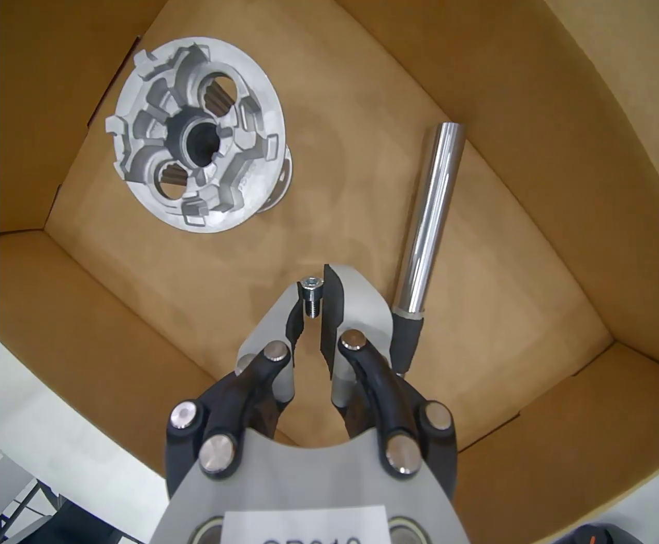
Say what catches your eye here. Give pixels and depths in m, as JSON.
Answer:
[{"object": "small bolt", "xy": [310, 291], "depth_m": 0.114}, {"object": "round cast hub", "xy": [198, 154], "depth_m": 0.077}, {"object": "chrome rod", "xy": [430, 220], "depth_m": 0.118}]

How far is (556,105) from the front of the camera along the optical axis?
66mm

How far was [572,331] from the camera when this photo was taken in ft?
0.467

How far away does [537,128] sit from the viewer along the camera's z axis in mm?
77

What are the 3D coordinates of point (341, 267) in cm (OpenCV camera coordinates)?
(0.5, -0.1, 11.4)

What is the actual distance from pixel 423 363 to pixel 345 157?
0.126 meters

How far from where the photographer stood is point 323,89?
4.48 inches

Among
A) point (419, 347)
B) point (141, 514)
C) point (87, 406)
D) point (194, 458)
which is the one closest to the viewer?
point (194, 458)

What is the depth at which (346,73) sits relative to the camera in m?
0.111

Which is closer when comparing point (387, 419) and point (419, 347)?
point (387, 419)

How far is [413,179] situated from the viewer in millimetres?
124

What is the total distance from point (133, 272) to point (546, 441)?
267 millimetres

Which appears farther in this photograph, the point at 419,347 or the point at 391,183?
the point at 419,347

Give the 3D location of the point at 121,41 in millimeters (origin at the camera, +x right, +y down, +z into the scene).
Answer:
(-97, -108, 101)

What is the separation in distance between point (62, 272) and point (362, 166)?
7.16 inches

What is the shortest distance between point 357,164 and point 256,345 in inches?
3.79

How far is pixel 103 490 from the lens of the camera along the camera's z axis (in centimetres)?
21.3

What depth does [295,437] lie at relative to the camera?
174mm
